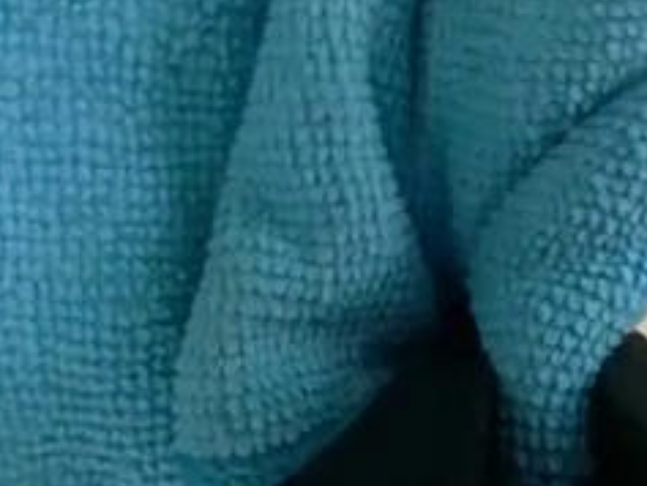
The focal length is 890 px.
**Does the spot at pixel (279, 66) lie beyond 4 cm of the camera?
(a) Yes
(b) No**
a

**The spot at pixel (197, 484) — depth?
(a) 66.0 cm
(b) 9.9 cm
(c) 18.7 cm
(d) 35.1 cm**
b

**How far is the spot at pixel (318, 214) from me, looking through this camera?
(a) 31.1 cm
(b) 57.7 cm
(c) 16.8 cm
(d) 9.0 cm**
d

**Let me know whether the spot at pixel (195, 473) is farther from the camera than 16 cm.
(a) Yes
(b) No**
b

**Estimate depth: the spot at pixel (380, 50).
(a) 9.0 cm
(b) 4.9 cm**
a

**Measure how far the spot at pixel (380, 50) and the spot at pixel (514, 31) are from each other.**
1.4 cm

